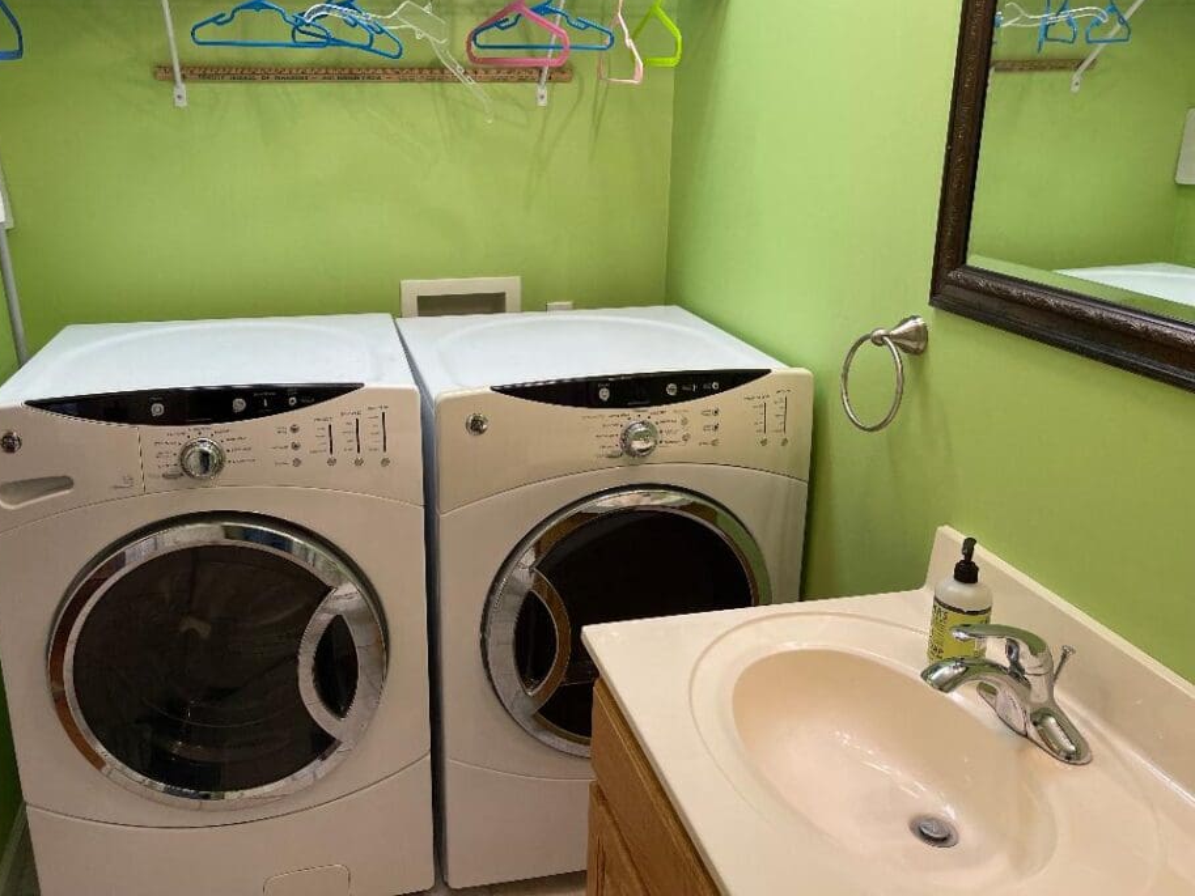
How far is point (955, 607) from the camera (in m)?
1.199
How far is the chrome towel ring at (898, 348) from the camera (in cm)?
150.4
